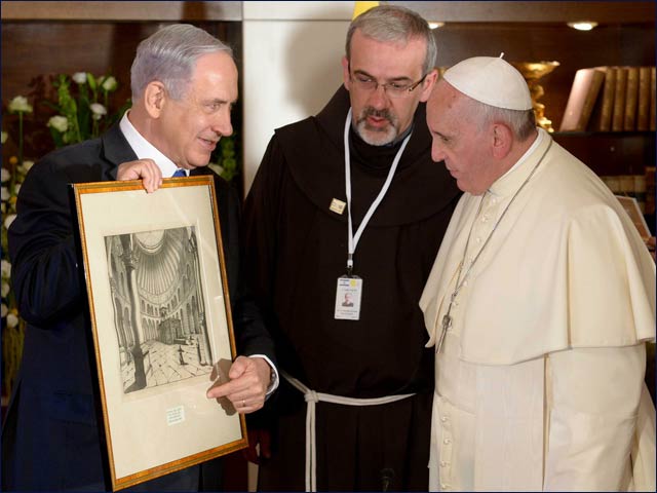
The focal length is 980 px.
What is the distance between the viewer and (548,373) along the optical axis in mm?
2174

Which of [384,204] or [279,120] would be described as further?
[279,120]

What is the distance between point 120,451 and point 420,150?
1462 millimetres

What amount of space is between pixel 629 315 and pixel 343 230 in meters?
1.30

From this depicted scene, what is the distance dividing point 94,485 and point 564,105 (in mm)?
2034

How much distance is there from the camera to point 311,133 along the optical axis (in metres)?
3.36

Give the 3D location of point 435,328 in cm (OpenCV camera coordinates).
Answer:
(27, 21, 250)

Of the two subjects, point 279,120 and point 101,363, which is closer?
point 101,363

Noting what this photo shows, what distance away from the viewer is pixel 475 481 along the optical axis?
2.20m

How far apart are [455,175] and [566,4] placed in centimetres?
270

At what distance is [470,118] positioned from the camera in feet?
7.36

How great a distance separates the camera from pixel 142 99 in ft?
8.14

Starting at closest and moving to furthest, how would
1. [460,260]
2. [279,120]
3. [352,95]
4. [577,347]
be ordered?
1. [577,347]
2. [460,260]
3. [352,95]
4. [279,120]

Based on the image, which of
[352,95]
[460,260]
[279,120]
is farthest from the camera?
[279,120]

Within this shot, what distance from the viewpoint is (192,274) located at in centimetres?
242

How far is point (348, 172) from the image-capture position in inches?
127

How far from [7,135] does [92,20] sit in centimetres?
77

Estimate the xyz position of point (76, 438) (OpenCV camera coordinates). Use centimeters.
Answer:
(-64, 49, 251)

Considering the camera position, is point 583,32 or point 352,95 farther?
point 583,32

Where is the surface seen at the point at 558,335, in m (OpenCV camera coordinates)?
(0.49, 0.19, 2.09)

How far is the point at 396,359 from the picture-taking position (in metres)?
3.13

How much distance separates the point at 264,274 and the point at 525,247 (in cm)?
133

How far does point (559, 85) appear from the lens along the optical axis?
343cm
